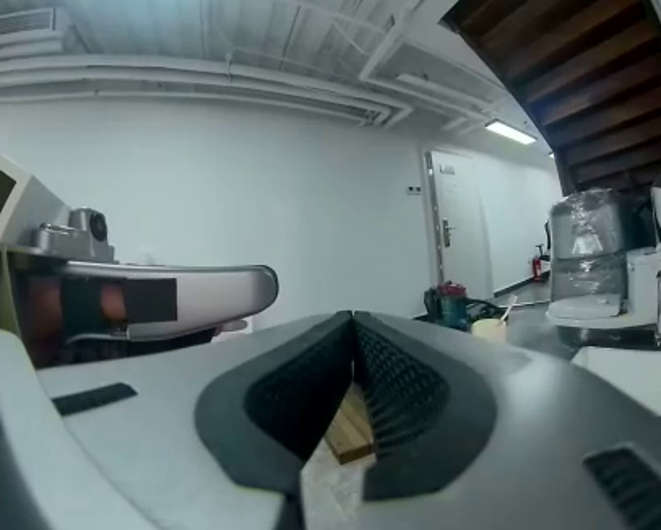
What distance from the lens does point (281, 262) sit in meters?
2.146

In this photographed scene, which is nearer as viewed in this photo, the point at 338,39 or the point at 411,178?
the point at 338,39

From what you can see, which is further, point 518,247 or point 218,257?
point 518,247

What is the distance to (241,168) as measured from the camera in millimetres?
1975

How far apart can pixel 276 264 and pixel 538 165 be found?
17.381 ft

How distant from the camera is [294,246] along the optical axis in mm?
2178

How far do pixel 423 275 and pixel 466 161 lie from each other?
177.0 centimetres

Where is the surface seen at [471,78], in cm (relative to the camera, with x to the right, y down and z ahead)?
(152.6, -191.5, 186.4)

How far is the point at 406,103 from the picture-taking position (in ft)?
6.517

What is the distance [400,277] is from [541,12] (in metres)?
2.572

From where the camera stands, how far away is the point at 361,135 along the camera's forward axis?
92.60 inches

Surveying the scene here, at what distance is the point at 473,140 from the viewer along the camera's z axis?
298.4cm

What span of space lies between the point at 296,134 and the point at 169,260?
1591mm

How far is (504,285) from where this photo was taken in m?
3.290

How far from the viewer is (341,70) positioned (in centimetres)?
186.6

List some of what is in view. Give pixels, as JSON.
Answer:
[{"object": "thin toothbrush", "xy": [507, 311]}]

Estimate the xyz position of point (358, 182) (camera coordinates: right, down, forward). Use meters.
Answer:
(0.276, -0.819, 2.363)
